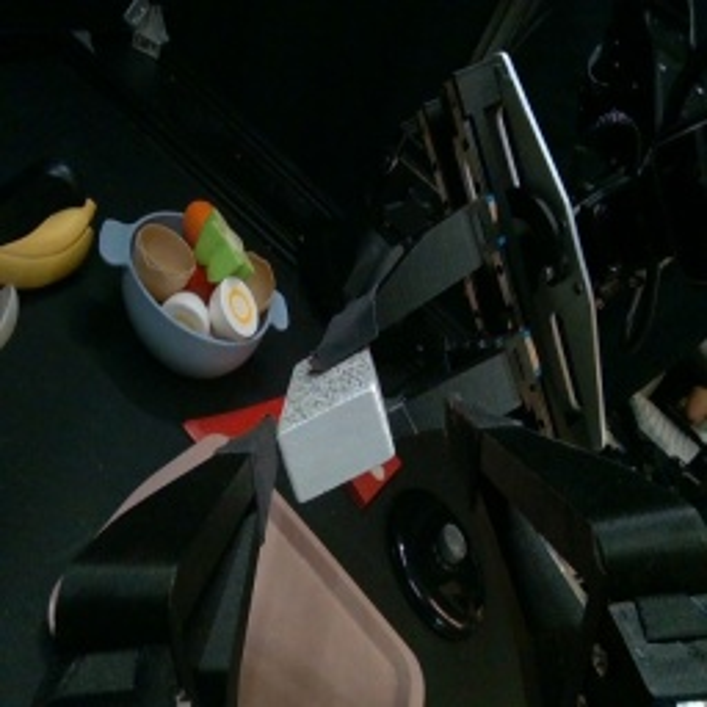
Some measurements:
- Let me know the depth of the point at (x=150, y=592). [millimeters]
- roughly 69 millimeters
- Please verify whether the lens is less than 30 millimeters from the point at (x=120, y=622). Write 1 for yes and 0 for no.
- 0
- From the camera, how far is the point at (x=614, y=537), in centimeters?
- roughly 7.2 centimeters
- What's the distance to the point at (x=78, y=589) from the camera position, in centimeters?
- roughly 7.0 centimeters
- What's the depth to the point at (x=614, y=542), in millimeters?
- roughly 71 millimeters
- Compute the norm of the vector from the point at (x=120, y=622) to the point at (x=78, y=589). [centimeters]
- roughly 0.8 centimeters
